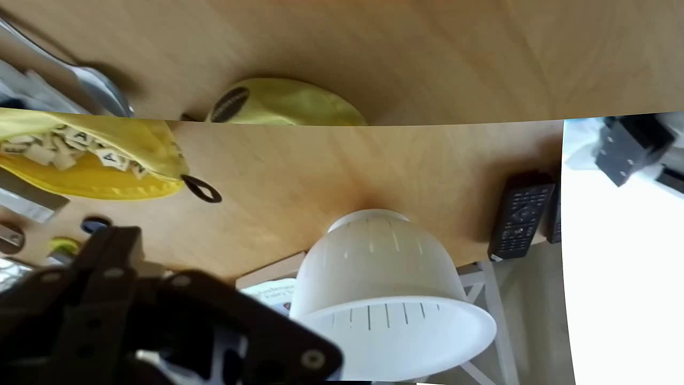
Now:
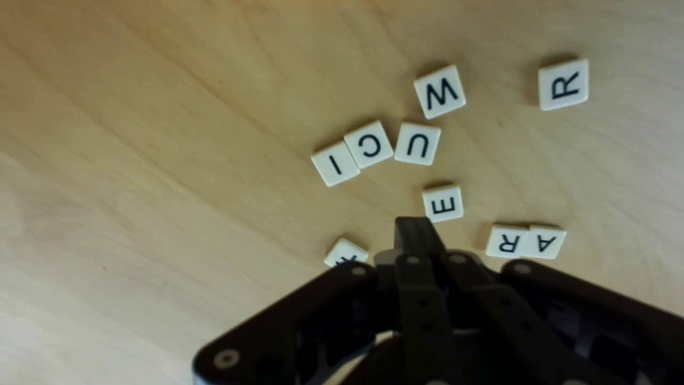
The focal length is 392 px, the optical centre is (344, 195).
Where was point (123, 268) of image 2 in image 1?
out of view
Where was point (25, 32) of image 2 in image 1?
out of view
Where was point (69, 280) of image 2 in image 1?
out of view
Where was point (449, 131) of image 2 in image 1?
out of view
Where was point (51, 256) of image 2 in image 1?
out of view
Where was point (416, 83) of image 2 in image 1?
out of view
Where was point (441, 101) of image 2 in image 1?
out of view
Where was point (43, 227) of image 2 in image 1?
out of view
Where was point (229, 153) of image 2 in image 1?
out of view
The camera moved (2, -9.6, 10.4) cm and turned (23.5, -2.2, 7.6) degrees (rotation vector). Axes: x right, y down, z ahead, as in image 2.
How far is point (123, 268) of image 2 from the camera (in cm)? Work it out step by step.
In image 1: out of view, so can't triangulate
Estimated depth: about 23.5 cm
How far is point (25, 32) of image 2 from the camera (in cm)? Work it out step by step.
In image 1: out of view, so can't triangulate
Estimated depth: about 17.5 cm
